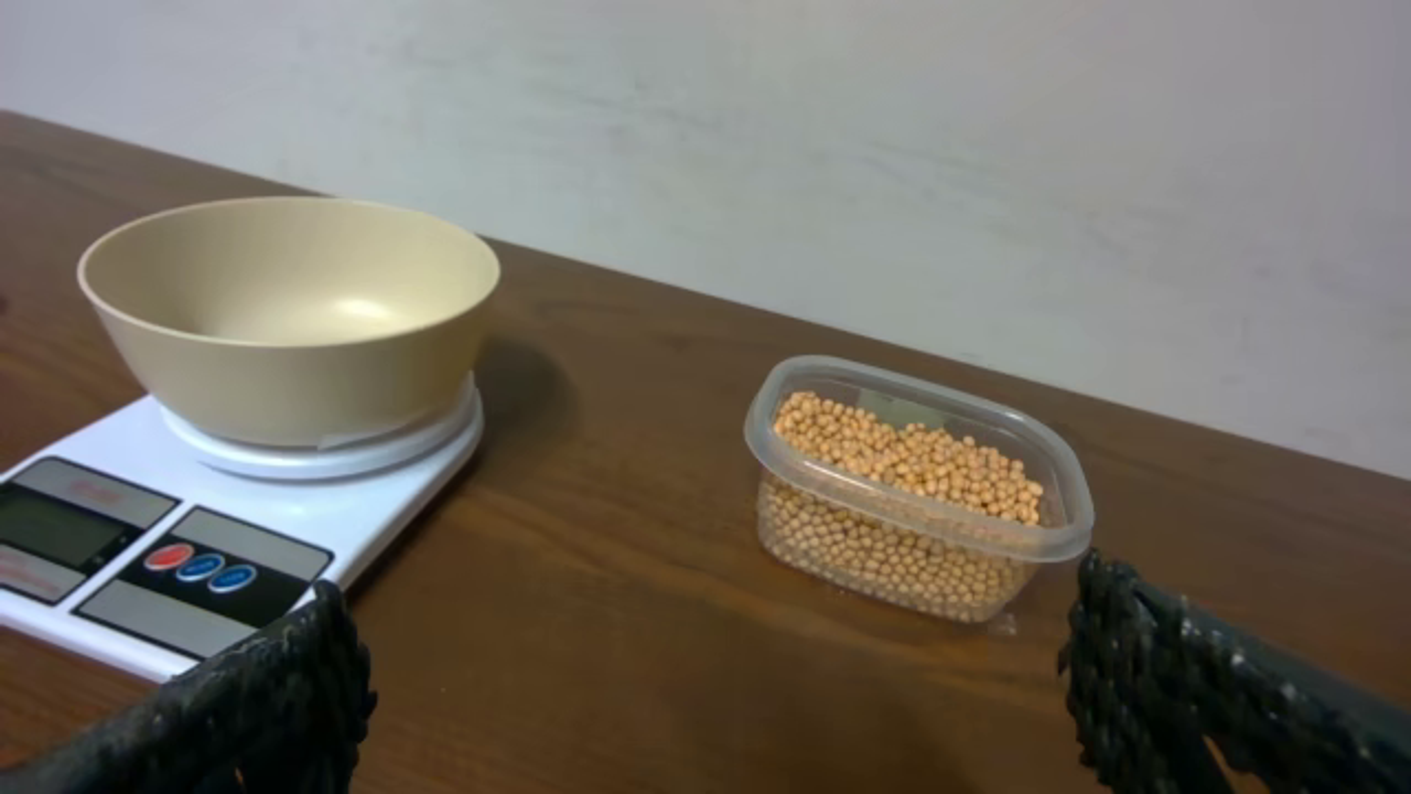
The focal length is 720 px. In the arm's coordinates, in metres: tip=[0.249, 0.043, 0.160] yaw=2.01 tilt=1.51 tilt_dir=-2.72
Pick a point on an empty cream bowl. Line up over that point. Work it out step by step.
Empty cream bowl: pixel (292, 309)
Going straight down, the gripper lands: below the image
Offset right in the image ≈ -0.208 m
Offset up in the image ≈ 0.298 m
Image right, in the arm's axes = (cos(yaw), sin(yaw)) = (cos(2.01), sin(2.01)) = (-0.425, 0.905)
Image up, in the arm's axes = (-sin(yaw), cos(yaw)) = (-0.905, -0.425)
Move = offset right × image right + offset up × image up = -0.208 × (-0.425, 0.905) + 0.298 × (-0.905, -0.425) = (-0.181, -0.315) m
Target = tip + move = (0.249, 0.043) + (-0.181, -0.315) = (0.068, -0.272) m
Length of the move = √((-0.181)² + (-0.315)²) = 0.363 m
Lined up before moving (within 0.02 m)? 0.363 ≥ 0.02, so no
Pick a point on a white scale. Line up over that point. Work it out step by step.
White scale: pixel (133, 561)
Going straight down, the gripper lands: below the image
Offset right in the image ≈ -0.194 m
Offset up in the image ≈ 0.141 m
Image right, in the arm's axes = (cos(yaw), sin(yaw)) = (cos(2.01), sin(2.01)) = (-0.425, 0.905)
Image up, in the arm's axes = (-sin(yaw), cos(yaw)) = (-0.905, -0.425)
Move = offset right × image right + offset up × image up = -0.194 × (-0.425, 0.905) + 0.141 × (-0.905, -0.425) = (-0.045, -0.235) m
Target = tip + move = (0.249, 0.043) + (-0.045, -0.235) = (0.204, -0.192) m
Length of the move = √((-0.045)² + (-0.235)²) = 0.239 m
Lined up before moving (within 0.02 m)? 0.239 ≥ 0.02, so no
